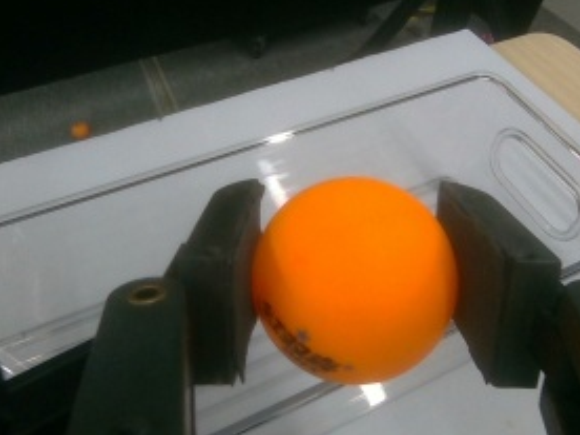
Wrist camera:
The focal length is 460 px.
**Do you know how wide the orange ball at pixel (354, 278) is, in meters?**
0.036 m

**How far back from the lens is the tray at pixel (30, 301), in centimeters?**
20.7 cm

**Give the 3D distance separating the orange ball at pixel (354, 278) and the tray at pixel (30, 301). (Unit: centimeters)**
19.2 cm

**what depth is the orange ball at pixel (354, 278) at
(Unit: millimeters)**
75 mm

